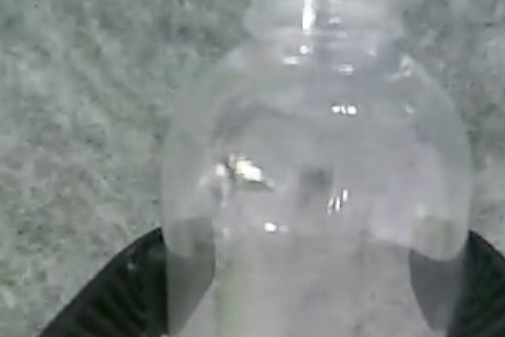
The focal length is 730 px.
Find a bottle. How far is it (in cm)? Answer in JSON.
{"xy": [319, 183], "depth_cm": 11.7}
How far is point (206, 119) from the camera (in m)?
0.118
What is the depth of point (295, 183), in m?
0.117
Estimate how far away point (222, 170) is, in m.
0.117
